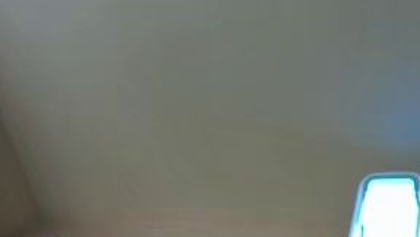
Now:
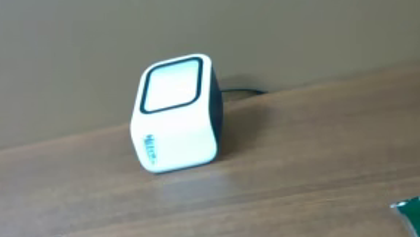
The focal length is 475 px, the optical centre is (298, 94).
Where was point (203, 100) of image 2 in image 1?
out of view
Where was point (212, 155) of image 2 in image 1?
out of view
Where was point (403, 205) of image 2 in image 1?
out of view
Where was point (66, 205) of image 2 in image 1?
out of view
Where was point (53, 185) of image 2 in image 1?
out of view
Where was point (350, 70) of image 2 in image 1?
out of view
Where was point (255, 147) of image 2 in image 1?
out of view
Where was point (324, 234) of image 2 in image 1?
out of view
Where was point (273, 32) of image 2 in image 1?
out of view
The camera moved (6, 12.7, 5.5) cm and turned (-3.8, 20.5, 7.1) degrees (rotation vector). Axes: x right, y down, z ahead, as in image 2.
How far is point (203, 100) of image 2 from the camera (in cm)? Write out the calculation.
Same point in image 1: out of view, so can't triangulate
Estimated depth ≈ 51.6 cm
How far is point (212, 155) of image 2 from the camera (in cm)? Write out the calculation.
Same point in image 1: out of view, so can't triangulate
Estimated depth ≈ 51.5 cm
